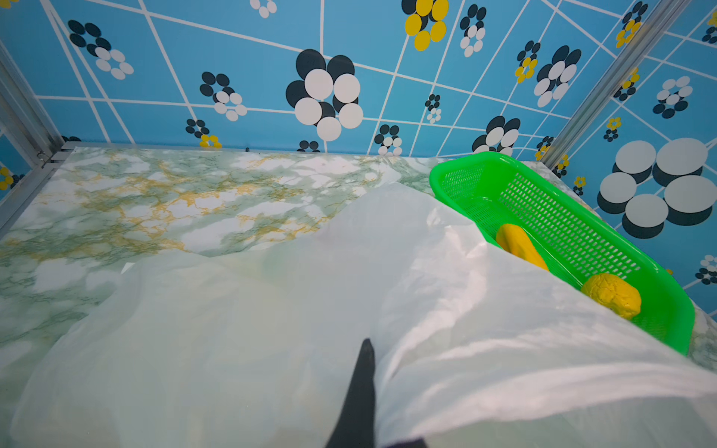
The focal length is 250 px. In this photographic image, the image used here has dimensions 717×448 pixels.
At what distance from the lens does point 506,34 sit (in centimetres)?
52.8

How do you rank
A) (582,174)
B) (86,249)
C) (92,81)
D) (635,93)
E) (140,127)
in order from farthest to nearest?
(582,174) → (635,93) → (140,127) → (92,81) → (86,249)

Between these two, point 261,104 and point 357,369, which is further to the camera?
point 261,104

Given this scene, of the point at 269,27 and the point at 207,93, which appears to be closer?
the point at 269,27

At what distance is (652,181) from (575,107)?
0.256m

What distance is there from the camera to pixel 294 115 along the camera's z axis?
1.704 ft

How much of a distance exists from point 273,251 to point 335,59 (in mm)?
346

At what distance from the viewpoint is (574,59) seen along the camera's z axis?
0.608 meters

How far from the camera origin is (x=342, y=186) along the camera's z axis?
497mm

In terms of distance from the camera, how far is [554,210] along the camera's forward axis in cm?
49.0

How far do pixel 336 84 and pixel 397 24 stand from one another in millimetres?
149

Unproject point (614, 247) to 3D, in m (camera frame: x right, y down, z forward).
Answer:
(0.412, 0.065, 0.431)

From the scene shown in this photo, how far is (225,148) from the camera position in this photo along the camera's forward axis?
0.519 meters

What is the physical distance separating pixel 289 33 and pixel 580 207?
0.597 metres

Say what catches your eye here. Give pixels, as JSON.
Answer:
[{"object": "green mesh basket", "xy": [446, 182]}]

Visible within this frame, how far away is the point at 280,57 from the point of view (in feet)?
1.461

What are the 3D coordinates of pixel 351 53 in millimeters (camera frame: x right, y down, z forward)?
(-43, -272, 474)

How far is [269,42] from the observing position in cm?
42.6
